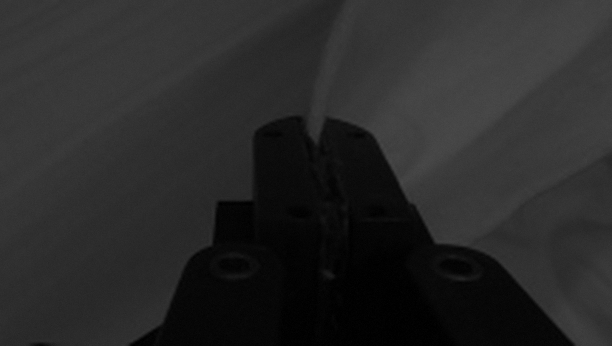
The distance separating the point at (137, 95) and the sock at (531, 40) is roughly 0.12 m.
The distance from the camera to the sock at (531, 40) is 0.16 m.
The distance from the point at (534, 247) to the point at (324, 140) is 0.14 m.
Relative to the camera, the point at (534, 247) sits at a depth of 0.22 m.
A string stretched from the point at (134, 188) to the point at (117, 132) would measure 0.02 m.
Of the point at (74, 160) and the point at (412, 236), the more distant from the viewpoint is the point at (74, 160).
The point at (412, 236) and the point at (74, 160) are 0.14 m apart.
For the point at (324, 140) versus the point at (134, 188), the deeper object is the point at (134, 188).
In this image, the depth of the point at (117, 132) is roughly 0.20 m.
